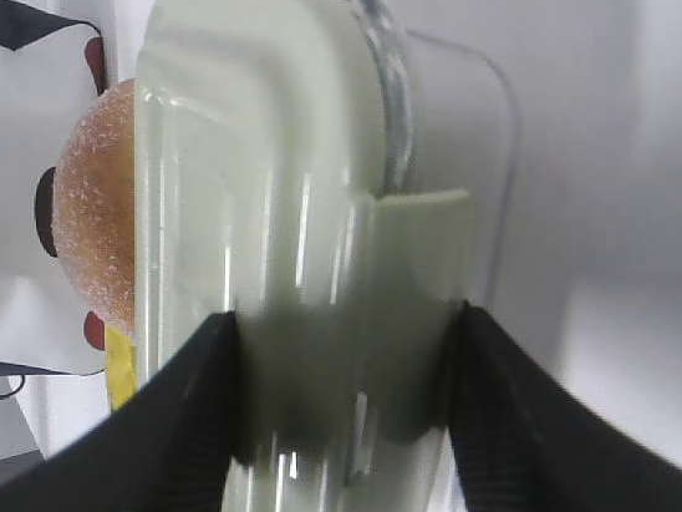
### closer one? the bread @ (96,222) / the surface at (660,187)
Going with the surface at (660,187).

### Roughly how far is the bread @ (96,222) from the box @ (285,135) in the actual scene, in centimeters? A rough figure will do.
They're about 16 cm apart.

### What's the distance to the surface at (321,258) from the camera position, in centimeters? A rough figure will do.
It's about 9 cm away.

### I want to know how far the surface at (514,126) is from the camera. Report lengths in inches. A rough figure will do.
Roughly 5 in from the viewpoint.

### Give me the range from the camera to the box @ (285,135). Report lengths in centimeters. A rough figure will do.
9 cm, roughly.

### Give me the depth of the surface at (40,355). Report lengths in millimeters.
It's about 391 mm away.

